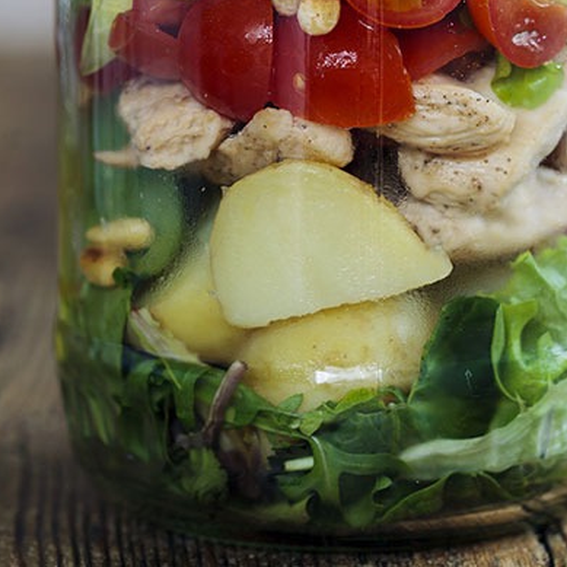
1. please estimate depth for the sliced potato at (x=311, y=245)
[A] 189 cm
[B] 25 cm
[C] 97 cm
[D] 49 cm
[D] 49 cm
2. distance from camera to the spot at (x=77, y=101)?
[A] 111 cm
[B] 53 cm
[B] 53 cm
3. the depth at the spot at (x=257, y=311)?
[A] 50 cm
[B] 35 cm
[A] 50 cm
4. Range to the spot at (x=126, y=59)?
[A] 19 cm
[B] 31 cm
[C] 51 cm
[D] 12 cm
[C] 51 cm
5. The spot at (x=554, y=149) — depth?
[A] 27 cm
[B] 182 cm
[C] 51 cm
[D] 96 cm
[C] 51 cm
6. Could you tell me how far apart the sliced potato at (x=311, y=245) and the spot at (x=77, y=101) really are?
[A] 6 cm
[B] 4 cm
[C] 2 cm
[A] 6 cm
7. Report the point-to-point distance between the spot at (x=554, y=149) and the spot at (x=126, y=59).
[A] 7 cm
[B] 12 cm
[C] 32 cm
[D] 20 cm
[A] 7 cm
